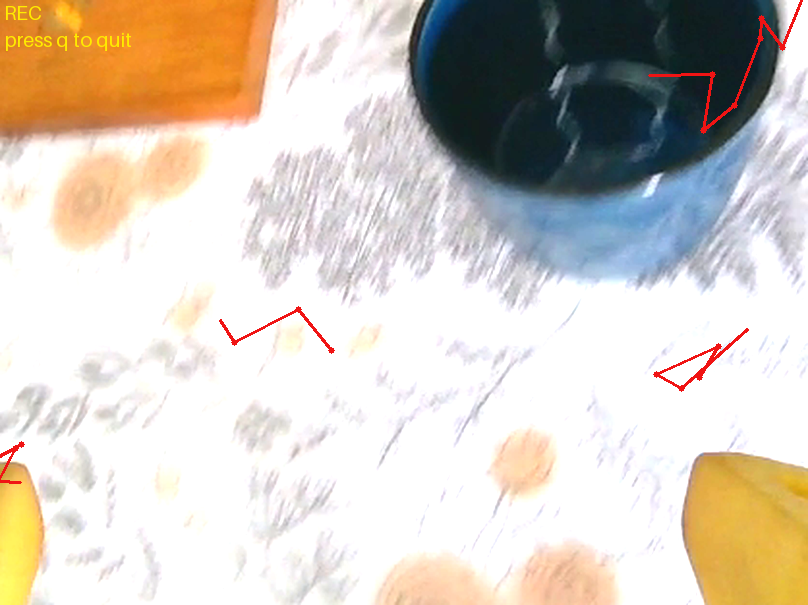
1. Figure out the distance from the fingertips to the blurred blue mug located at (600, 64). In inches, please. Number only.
7.7
